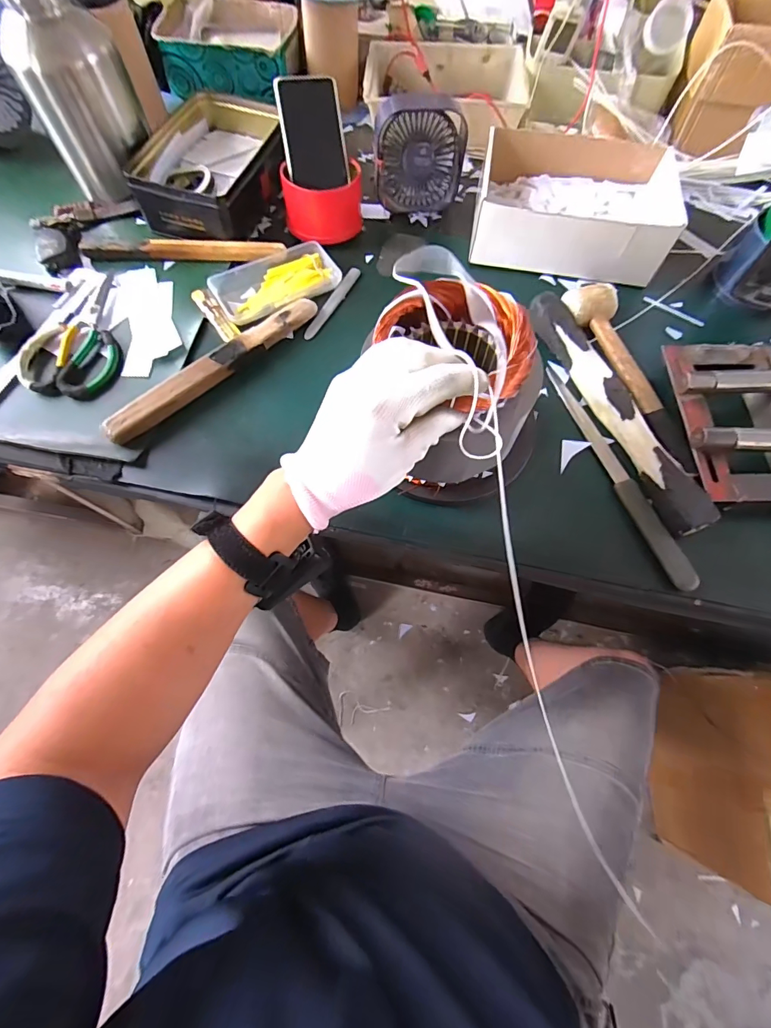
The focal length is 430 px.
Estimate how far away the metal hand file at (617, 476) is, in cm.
45.7
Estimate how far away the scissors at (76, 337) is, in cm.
50.8
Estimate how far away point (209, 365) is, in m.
0.47
